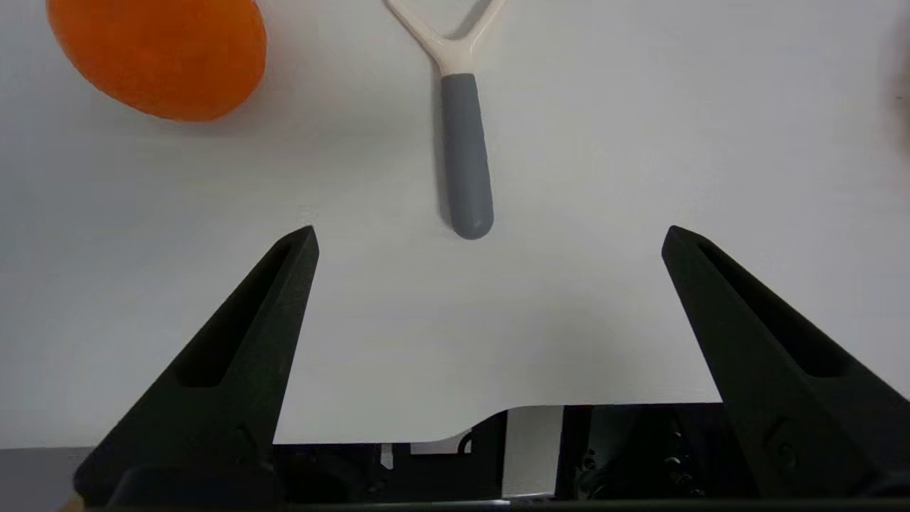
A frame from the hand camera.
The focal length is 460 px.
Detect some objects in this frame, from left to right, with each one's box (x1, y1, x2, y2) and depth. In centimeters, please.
1. orange fruit: [46, 0, 267, 122]; 17.7 cm
2. gray handled peeler: [387, 0, 506, 240]; 23.9 cm

